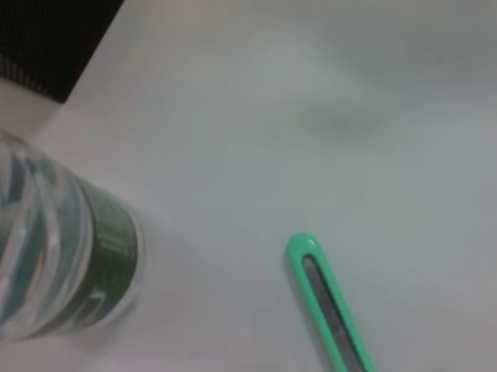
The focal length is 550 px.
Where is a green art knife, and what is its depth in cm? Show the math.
Position in the image: (329, 309)
Endpoints: (310, 314), (344, 299)
Size in the image = √((344 - 310)² + (314 - 299)²) = 37 px
Physical size ≈ 1.6 cm
Depth = focal length · physical size / size in the image = 550 · 1.6 / 37 = 23.8 cm
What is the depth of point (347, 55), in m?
0.27
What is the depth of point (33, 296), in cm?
14.2
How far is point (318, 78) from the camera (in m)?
0.27
